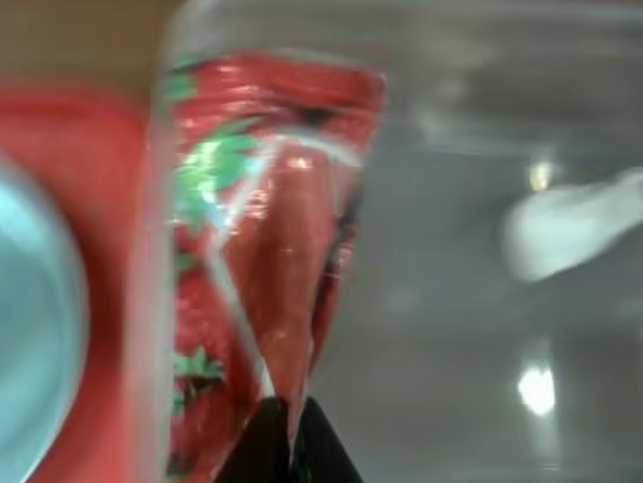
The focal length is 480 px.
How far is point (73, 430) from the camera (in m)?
0.220
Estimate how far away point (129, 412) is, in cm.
22.3
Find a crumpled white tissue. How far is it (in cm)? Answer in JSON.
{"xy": [582, 213], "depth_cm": 21.7}
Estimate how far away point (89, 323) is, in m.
0.230
